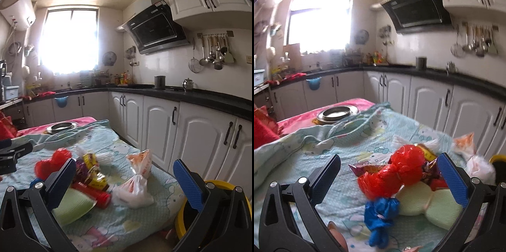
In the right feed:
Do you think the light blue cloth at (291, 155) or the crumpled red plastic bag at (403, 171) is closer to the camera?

The crumpled red plastic bag.

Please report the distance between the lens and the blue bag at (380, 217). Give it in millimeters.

~151 mm.

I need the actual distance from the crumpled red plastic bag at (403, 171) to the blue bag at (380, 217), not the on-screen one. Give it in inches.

~3.6 in.

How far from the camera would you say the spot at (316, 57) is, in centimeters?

~147.8 cm.

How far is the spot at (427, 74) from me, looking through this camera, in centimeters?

~80.6 cm.

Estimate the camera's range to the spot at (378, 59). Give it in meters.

~1.722 m.

